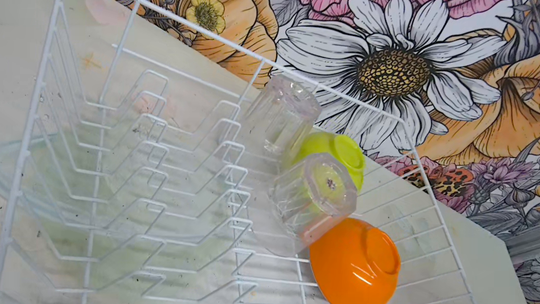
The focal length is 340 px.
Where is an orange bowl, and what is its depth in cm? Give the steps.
Position in the image: (353, 255)
Edges: (322, 293), (392, 242)
Size in the image = √((392 − 322)² + (293 − 242)²) = 87 px
True size ≈ 9.5 cm
Depth = focal length × true size / size in the image = 340 × 9.5 / 87 = 37.1 cm
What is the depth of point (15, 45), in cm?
35.9
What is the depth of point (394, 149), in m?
0.632
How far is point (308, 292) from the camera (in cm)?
41.2
